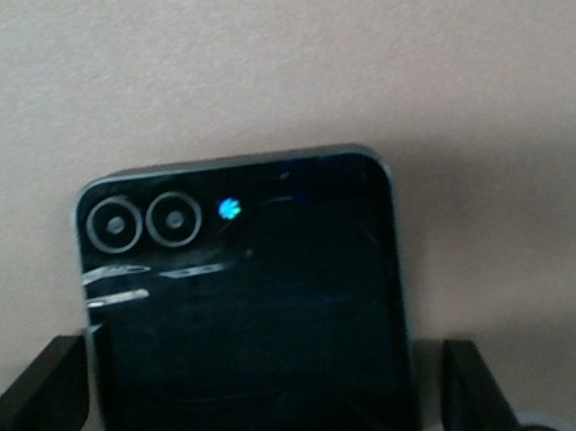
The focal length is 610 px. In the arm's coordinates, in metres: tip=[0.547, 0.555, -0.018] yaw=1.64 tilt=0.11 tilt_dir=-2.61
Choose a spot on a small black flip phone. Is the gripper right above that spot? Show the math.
Small black flip phone: pixel (245, 338)
Spot straight below the gripper: (270, 355)
Error right in the image ≈ -0.002 m
Error up in the image ≈ 0.015 m
Image right, in the arm's axes = (cos(yaw), sin(yaw)) = (cos(1.64), sin(1.64)) = (-0.069, 0.998)
Image up, in the arm's axes = (-sin(yaw), cos(yaw)) = (-0.998, -0.069)
Move = error right × image right + error up × image up = -0.002 × (-0.069, 0.998) + 0.015 × (-0.998, -0.069) = (-0.015, -0.003) m
New position = tip + move = (0.547, 0.555) + (-0.015, -0.003) = (0.532, 0.552) m
Distance to move = √((-0.015)² + (-0.003)²) = 0.015 m
Lined up (within 0.02 m)? 0.015 < 0.02, so yes
